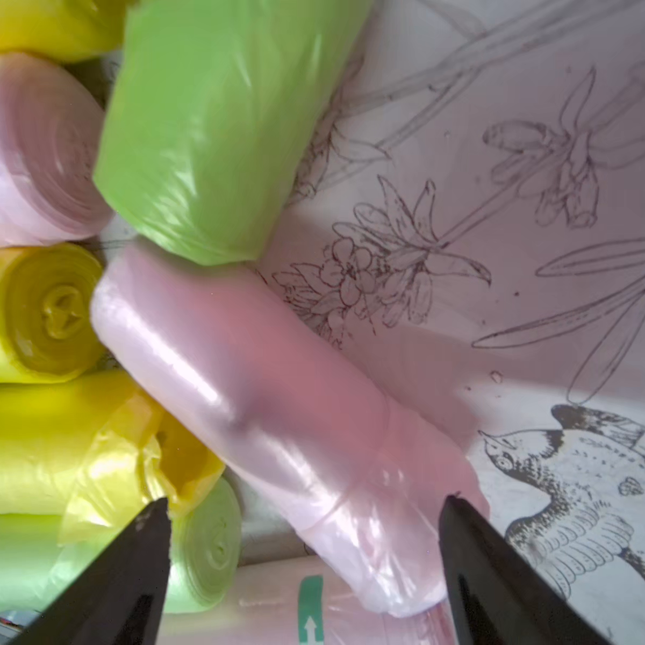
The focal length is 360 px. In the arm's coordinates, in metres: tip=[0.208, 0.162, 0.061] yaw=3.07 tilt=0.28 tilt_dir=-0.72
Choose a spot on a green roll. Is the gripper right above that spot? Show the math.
Green roll: at (234, 68)
Where the gripper would land: (317, 488)
Offset right in the image: about -0.020 m
Offset up in the image: about 0.102 m
Image right, in the arm's axes = (cos(yaw), sin(yaw)) = (cos(3.07), sin(3.07)) = (-0.997, 0.072)
Image up, in the arm's axes = (-sin(yaw), cos(yaw)) = (-0.072, -0.997)
Move = offset right * image right + offset up * image up = -0.020 * (-0.997, 0.072) + 0.102 * (-0.072, -0.997) = (0.013, -0.103) m
Goal = tip + move = (0.208, 0.162) + (0.013, -0.103) = (0.221, 0.059) m
Distance to move = sqrt(0.013^2 + (-0.103)^2) = 0.104 m
Lined up (within 0.02 m)? 0.104 >= 0.02, so no
